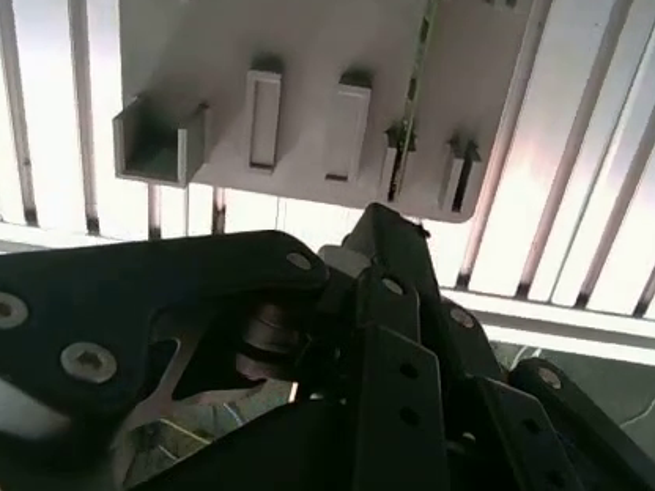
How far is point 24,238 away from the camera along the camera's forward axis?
407 mm

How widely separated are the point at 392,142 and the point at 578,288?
0.162 metres

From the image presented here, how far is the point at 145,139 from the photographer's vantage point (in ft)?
1.147

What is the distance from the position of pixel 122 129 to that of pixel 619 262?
302 millimetres

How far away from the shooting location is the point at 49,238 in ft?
1.331

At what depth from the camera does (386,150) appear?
1.100 feet

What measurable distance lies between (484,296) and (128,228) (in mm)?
232

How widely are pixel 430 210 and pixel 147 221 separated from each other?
6.92 inches

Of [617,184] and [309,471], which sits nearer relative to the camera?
[309,471]

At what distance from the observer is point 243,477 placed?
72 millimetres

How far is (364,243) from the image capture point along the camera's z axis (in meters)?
0.156

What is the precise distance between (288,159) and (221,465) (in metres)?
0.295

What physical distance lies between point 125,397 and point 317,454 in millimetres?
25

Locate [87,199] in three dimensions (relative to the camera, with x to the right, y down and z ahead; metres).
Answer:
(-0.149, -0.029, 0.394)

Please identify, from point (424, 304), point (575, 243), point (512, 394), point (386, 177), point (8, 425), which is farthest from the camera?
point (575, 243)

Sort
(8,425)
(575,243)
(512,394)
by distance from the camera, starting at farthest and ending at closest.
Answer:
(575,243) > (512,394) > (8,425)

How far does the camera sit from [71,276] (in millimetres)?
86

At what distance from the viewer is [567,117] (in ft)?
1.127

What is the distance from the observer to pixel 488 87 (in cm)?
33.2

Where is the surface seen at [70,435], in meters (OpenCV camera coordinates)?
(-0.029, 0.021, 0.069)

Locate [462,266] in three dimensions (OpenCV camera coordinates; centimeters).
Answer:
(8.7, 1.4, 39.8)

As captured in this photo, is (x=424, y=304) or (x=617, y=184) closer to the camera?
(x=424, y=304)

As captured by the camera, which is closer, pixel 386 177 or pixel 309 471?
pixel 309 471
